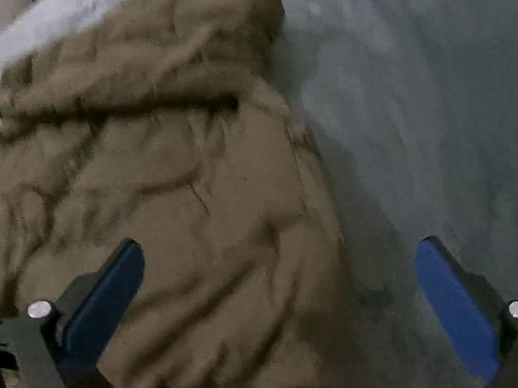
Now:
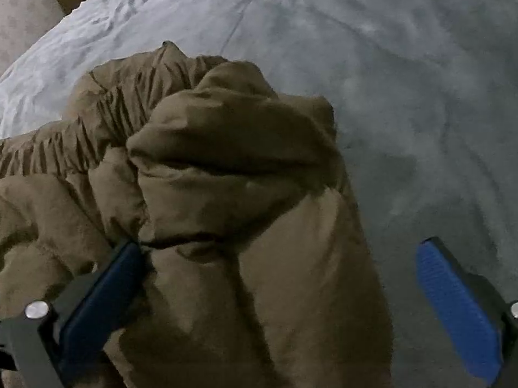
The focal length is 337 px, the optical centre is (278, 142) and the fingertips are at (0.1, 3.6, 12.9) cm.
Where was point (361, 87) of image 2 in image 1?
[308, 60]
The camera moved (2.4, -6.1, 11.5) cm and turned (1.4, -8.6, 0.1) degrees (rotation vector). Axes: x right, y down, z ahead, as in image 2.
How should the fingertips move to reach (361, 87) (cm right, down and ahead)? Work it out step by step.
In image 1: (308, 60)
Lens distortion: too large to triangulate
Depth ~ 31.6 cm
Right of the camera ~ 8.0 cm
Down from the camera ~ -5.3 cm
From the fingertips = (right, down, depth) - fingertips = (8.0, -5.3, 31.6) - (0.1, 3.6, 12.9) = (7.9, -8.9, 18.7) cm
Would the fingertips close on that exact spot? no
